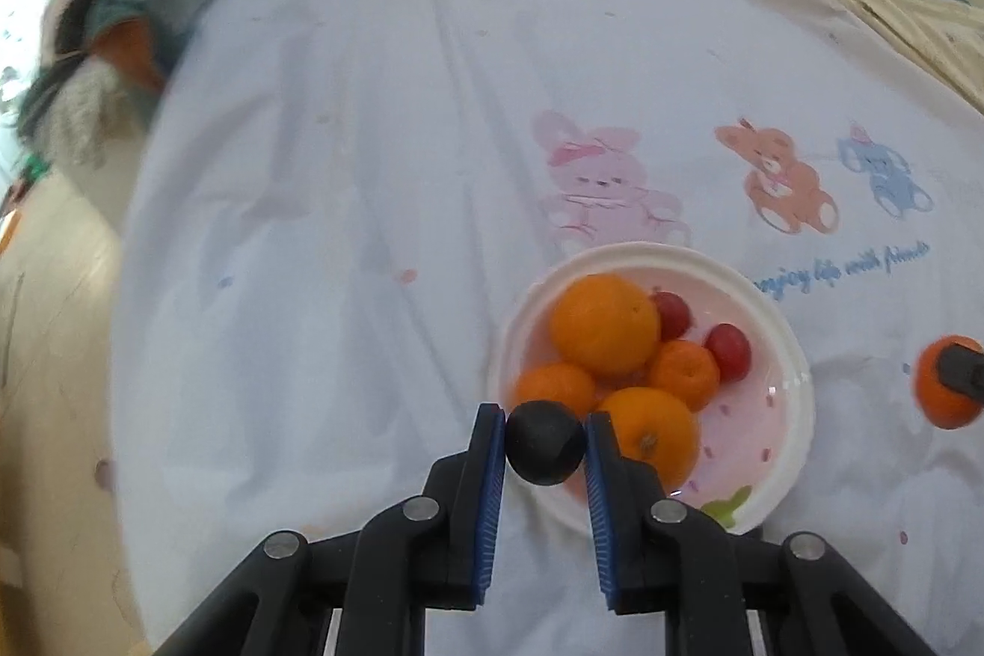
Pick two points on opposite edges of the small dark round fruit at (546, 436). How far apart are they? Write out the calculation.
Real size ≈ 2.3 cm
Opposite edges: (546, 401), (546, 486)
Size in pixels = 486 - 401 = 85 px
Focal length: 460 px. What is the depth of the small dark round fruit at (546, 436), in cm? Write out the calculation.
Distance = focal length · real size / size in pixels = 460 · 2.3 / 85 = 12.4 cm
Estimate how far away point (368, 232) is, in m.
0.298
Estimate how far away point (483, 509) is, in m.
0.078
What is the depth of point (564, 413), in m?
0.120
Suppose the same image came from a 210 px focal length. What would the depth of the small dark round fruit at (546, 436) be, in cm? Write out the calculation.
Distance = focal length · real size / size in pixels = 210 · 2.3 / 85 = 5.7 cm
